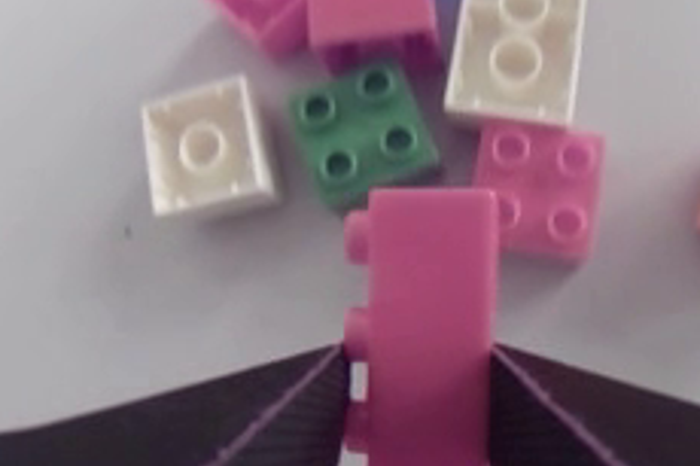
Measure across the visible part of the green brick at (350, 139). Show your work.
Actual span ≈ 3.1 cm
Endpoints: (305, 159), (419, 109)
Span in the image = √((419 - 305)² + (159 - 109)²) = 124 px
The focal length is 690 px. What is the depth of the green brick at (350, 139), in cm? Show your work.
Depth = focal length × actual span / span in the image = 690 × 3.1 / 124 = 17.2 cm
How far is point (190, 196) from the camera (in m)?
0.177
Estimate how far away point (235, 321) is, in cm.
18.7
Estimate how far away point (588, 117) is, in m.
0.187
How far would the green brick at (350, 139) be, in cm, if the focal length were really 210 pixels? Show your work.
Depth = focal length × actual span / span in the image = 210 × 3.1 / 124 = 5.2 cm
